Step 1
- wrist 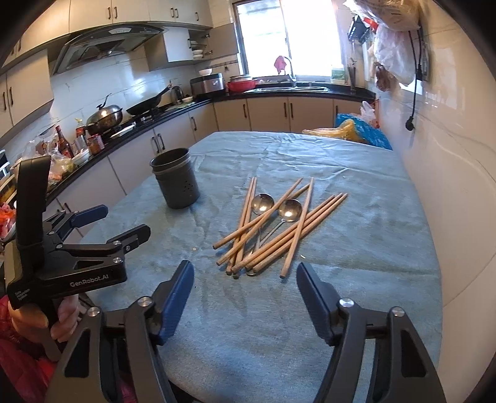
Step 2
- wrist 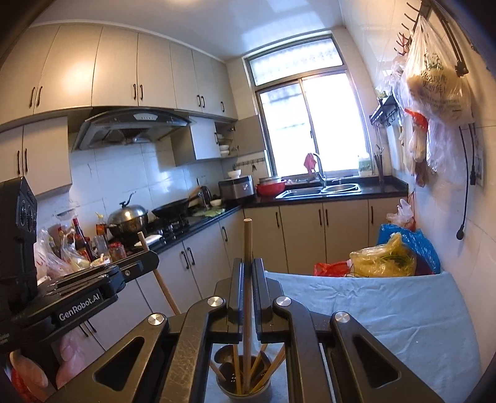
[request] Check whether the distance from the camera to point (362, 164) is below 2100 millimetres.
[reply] yes
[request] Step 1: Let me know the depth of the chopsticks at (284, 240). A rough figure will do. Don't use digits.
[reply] two hundred sixty-six millimetres
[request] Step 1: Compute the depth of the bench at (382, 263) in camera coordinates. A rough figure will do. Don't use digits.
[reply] two hundred ten millimetres
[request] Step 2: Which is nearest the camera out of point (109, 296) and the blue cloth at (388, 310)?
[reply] point (109, 296)
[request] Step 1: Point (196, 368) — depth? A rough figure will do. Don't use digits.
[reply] one hundred fifty millimetres
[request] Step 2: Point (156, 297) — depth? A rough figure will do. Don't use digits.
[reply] nine hundred thirty-nine millimetres
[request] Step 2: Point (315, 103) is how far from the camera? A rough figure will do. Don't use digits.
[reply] one thousand six hundred ninety-seven millimetres
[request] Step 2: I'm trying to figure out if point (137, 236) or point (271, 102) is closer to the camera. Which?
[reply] point (137, 236)
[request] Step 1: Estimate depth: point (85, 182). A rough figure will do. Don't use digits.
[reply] seven hundred fifty millimetres
